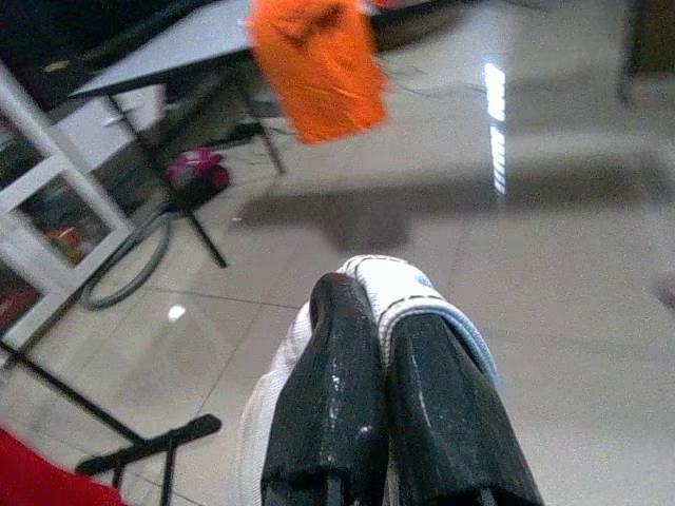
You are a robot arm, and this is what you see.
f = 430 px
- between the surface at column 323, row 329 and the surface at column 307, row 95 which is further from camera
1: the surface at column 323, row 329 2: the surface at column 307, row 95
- 2
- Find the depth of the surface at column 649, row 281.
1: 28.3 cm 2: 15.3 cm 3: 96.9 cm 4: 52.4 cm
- 3
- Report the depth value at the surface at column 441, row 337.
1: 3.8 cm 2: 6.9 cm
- 2
